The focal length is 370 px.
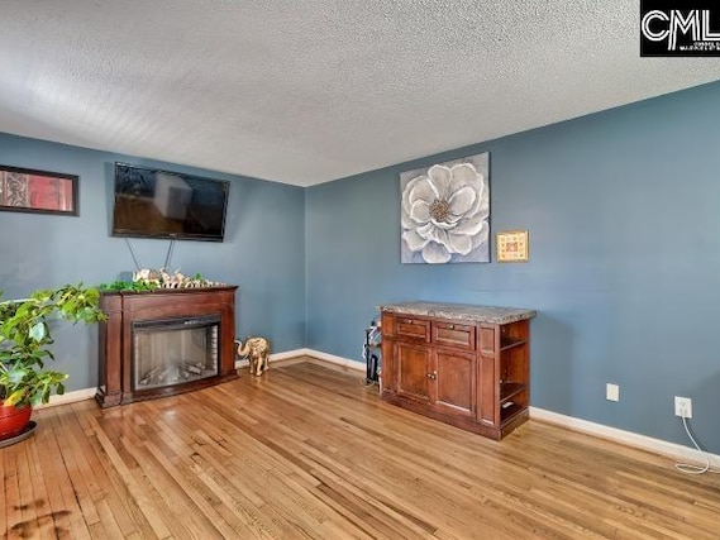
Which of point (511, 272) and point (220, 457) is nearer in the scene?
point (220, 457)

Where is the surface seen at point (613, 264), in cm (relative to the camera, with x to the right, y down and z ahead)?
(185, -4, 278)

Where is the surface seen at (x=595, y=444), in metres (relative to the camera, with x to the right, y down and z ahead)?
(1.66, 1.24, 2.68)

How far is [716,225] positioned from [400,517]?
261 centimetres

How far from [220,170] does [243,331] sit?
203 centimetres

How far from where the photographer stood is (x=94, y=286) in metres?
3.50

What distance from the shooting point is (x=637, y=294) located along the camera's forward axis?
2.69m

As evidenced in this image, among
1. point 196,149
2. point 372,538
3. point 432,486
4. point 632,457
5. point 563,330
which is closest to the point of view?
point 372,538

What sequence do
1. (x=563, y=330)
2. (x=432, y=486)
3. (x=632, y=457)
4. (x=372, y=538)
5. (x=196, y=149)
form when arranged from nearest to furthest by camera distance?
(x=372, y=538), (x=432, y=486), (x=632, y=457), (x=563, y=330), (x=196, y=149)

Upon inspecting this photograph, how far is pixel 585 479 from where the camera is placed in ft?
7.28

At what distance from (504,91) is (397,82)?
28.7 inches

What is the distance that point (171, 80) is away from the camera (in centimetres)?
221

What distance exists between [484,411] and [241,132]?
2.98 meters

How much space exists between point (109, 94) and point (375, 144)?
2130 mm

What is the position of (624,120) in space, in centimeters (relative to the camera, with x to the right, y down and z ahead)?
(190, -108, 274)

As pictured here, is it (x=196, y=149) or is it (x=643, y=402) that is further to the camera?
(x=196, y=149)

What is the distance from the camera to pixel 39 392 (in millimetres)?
2386

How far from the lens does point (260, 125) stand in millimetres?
2968

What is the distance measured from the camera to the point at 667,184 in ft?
8.48

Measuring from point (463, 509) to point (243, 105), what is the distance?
286cm

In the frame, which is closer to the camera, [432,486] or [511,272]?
[432,486]

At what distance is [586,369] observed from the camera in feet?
9.49

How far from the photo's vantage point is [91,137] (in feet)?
10.3
